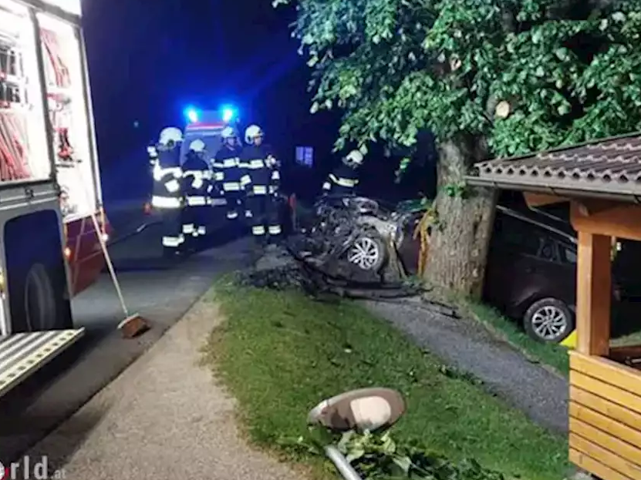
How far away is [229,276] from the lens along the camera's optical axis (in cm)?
1087

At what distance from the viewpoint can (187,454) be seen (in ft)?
16.5

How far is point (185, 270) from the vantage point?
11.9 metres

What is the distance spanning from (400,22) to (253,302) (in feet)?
12.4

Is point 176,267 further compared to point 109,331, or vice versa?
point 176,267

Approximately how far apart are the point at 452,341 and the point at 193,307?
3.07m

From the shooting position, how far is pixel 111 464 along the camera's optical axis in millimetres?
4948

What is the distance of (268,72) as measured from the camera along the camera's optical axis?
117ft

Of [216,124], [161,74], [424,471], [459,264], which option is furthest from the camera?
[161,74]

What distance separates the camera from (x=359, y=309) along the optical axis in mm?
10258

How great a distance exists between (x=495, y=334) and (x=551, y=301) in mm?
931

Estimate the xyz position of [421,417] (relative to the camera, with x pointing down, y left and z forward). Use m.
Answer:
(1.49, -0.84, 6.77)

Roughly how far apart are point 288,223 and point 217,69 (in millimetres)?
23656

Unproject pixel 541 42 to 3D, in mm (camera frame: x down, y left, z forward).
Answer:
(-2135, -2382, 8658)

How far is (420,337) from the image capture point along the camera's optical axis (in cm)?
978

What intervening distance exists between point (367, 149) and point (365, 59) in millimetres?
1180

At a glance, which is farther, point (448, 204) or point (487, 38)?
point (448, 204)

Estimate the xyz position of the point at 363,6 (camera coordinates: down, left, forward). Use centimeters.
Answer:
(-275, -51, 956)

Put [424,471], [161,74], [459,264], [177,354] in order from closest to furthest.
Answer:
[424,471]
[177,354]
[459,264]
[161,74]

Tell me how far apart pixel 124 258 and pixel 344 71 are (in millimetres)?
5340

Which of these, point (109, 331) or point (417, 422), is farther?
point (109, 331)

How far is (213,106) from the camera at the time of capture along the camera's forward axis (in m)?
32.1

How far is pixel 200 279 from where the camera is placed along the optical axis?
1116 cm
